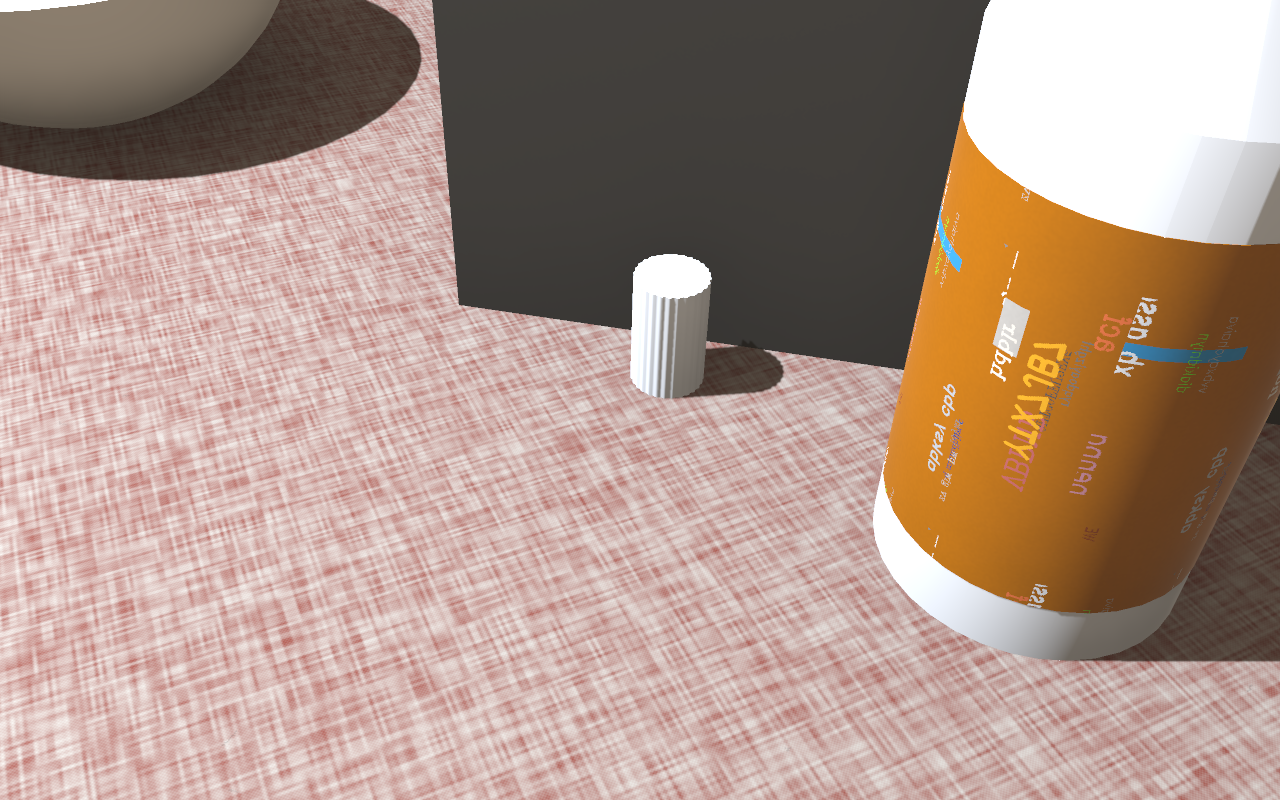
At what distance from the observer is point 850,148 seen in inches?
10.72

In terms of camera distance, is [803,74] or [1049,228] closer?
[1049,228]

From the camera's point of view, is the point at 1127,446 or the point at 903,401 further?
the point at 903,401

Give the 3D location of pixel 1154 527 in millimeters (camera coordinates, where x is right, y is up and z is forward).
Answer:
(93, -23, 214)

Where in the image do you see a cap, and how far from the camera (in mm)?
(669, 325), 283 mm

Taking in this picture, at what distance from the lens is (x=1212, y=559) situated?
26.1 cm

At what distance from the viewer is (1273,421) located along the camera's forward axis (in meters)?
0.296

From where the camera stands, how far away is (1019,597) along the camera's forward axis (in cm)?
23.0

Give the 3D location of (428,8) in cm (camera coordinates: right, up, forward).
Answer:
(-8.6, 15.9, 47.9)

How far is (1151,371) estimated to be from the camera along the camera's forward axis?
190 mm

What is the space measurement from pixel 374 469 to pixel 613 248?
0.083 metres

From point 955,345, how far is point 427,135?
0.239m

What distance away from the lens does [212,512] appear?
263 mm

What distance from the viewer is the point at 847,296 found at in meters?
0.298

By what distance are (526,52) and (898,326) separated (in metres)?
0.114

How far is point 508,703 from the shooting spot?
0.746 ft

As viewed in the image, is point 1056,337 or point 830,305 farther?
point 830,305

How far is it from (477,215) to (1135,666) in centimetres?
18.7
